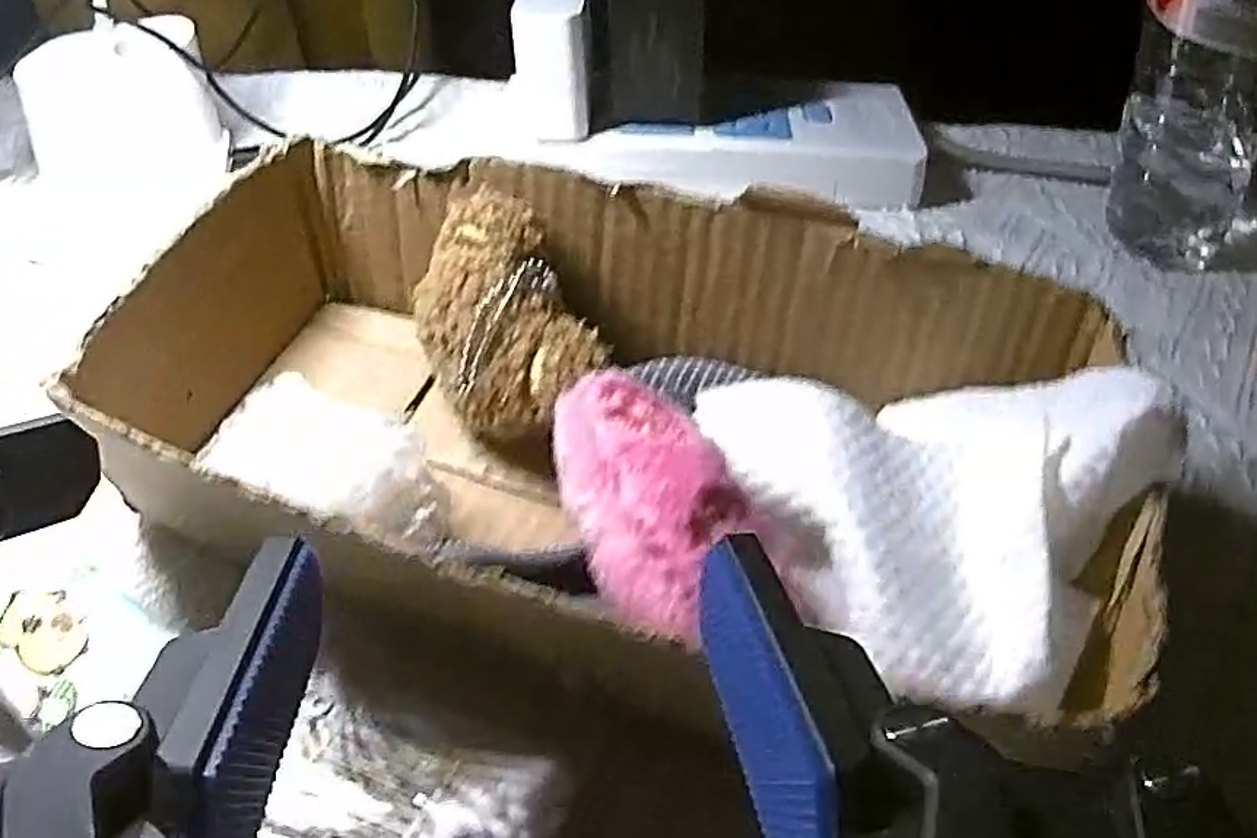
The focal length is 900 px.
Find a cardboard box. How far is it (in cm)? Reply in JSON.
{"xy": [816, 240], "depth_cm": 23.6}
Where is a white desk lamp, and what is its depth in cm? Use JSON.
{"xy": [116, 94], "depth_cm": 37.0}
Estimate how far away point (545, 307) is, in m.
0.25
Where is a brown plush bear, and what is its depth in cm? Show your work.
Pixel: (495, 313)
Opposite edges: (428, 358), (557, 288)
Apparent size = sqrt((557 - 428)^2 + (358 - 288)^2) = 147 px
Actual size ≈ 4.4 cm
Distance from the camera = focal length * actual size / apparent size = 900 * 4.4 / 147 = 26.9 cm
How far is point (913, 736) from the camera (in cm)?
7.1
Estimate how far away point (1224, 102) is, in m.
0.27
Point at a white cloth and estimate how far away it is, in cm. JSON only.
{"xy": [948, 517], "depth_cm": 17.3}
